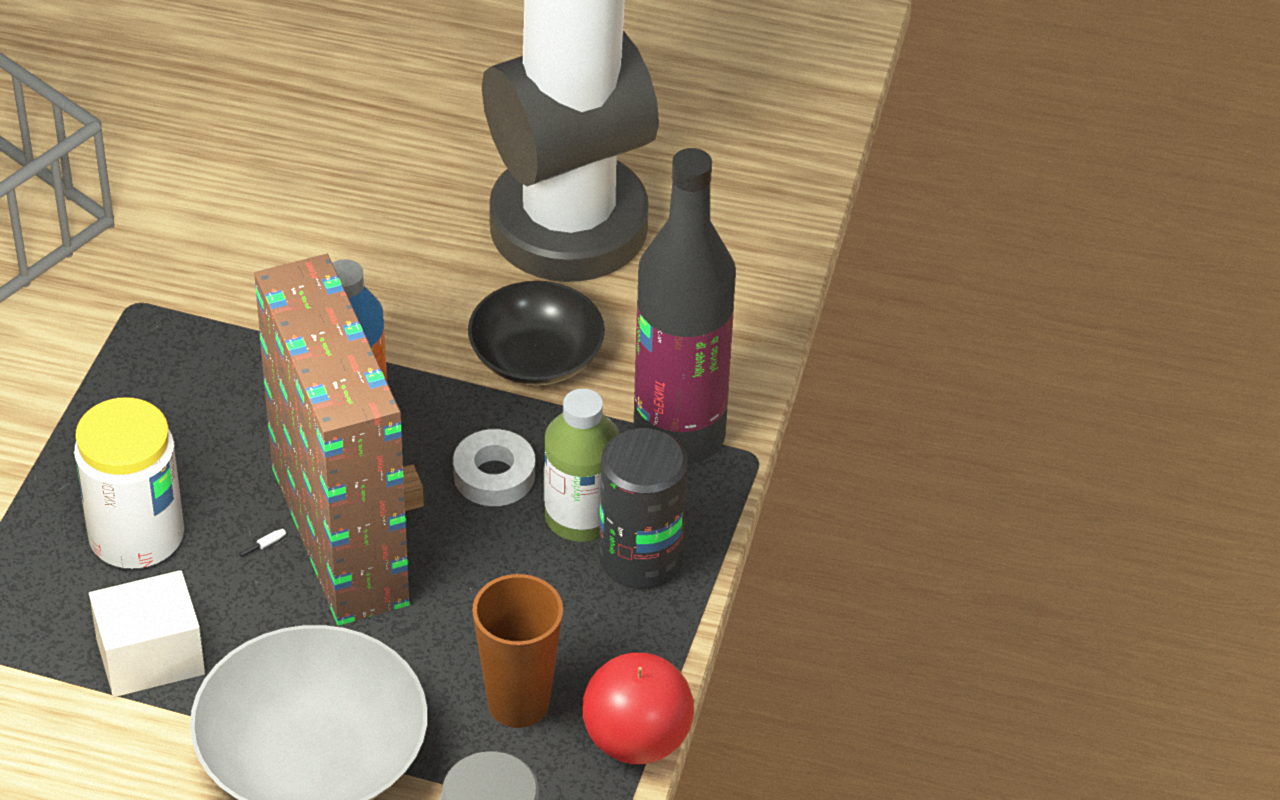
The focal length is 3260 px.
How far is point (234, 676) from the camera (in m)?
2.44
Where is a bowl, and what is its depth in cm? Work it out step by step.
Position in the image: (536, 332)
Edges: (468, 333), (604, 333)
Span in pixels = 604 - 468 = 136 px
True span ≈ 11.3 cm
Distance = focal length · true span / span in pixels = 3260 · 11.3 / 136 = 270.9 cm
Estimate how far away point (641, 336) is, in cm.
255.5
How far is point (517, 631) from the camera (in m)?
2.44
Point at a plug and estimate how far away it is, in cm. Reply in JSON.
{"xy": [264, 542], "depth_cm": 256.2}
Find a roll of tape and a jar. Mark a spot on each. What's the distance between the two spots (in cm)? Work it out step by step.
Roll of tape: at (497, 484), depth ≈ 259.2 cm
Jar: at (129, 483), depth ≈ 246.9 cm
Difference across the image ≈ 27.4 cm
Depth difference = 259.2 - 246.9 = 12.3 cm
Straight-line distance = √(difference across the image² + depth difference²) = √(27.4² + 12.3²) = 30.0 cm
